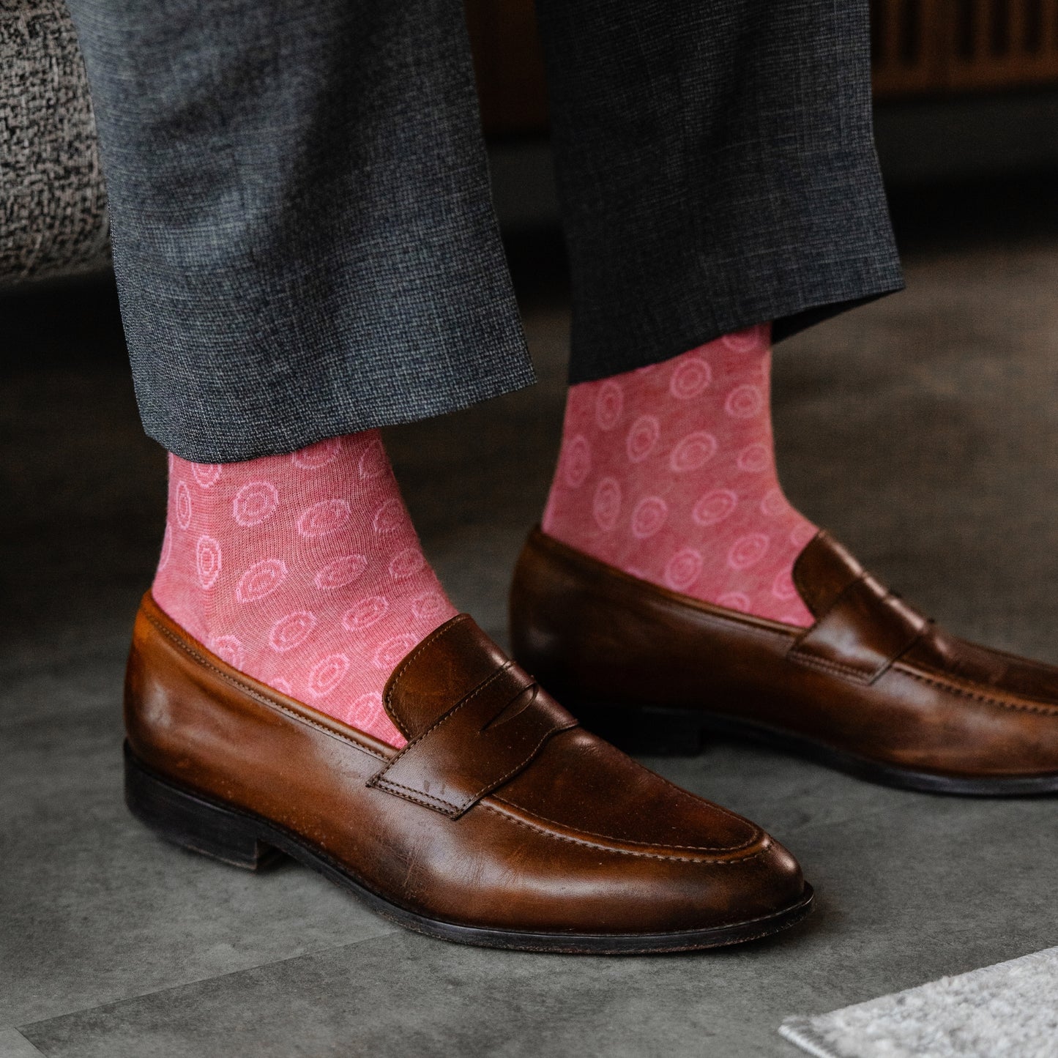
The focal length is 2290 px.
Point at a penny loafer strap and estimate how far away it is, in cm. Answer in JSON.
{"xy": [476, 745], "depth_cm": 84.3}
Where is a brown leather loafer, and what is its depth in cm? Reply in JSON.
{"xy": [447, 802], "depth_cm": 83.6}
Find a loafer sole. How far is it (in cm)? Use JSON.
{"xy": [273, 844], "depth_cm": 88.5}
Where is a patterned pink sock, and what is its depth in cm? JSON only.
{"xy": [302, 573], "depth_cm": 88.5}
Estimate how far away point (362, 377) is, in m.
0.83
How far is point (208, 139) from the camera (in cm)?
79.8
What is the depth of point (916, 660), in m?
0.96
